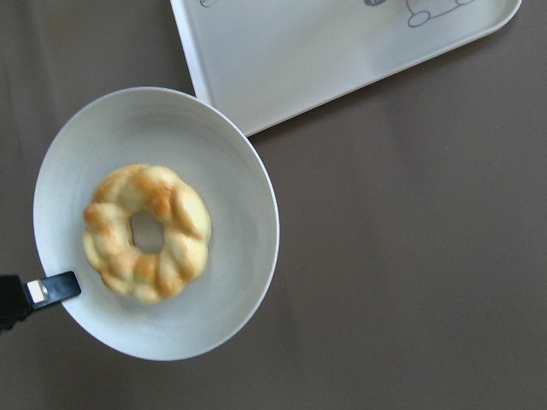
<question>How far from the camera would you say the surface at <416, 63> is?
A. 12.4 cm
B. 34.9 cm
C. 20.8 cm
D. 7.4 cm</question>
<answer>B.</answer>
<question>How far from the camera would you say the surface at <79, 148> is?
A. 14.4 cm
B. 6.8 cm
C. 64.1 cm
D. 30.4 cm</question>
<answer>D.</answer>
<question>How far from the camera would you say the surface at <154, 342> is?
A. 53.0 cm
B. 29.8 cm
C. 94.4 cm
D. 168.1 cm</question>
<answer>B.</answer>
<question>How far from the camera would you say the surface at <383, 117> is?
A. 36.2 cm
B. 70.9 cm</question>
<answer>A.</answer>
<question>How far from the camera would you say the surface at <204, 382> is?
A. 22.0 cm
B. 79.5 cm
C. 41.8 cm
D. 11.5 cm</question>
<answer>C.</answer>
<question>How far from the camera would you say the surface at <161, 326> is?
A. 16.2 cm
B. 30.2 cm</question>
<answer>B.</answer>
